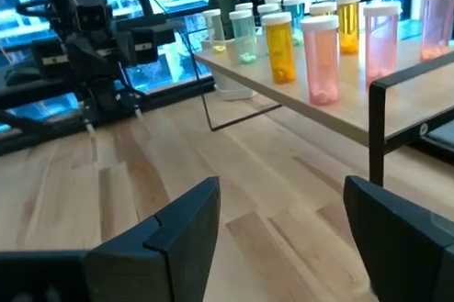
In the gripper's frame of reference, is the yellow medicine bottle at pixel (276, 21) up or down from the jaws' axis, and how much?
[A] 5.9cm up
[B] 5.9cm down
[A] 5.9cm up
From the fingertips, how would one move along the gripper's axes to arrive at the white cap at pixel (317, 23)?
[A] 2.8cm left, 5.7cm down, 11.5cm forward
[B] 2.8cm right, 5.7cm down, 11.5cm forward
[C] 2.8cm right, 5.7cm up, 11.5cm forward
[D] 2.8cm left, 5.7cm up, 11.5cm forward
[C] 2.8cm right, 5.7cm up, 11.5cm forward
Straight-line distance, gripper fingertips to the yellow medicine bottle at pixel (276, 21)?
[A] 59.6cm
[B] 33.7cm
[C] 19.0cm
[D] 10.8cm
[C] 19.0cm
